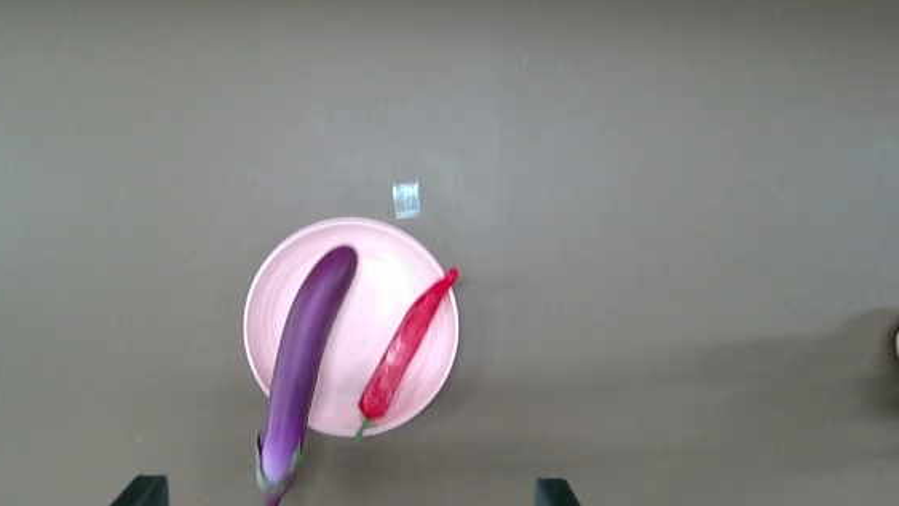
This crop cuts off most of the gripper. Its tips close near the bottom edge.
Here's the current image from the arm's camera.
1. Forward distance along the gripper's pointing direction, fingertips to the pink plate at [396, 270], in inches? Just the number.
16.2
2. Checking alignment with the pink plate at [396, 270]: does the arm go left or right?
right
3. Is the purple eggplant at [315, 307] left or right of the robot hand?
left
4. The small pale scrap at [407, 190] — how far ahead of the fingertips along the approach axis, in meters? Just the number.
0.425
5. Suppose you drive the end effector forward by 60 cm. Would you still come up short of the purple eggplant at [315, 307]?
no
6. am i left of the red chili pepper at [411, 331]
yes
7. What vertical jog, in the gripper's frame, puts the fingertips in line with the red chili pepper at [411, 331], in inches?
down: 1.5
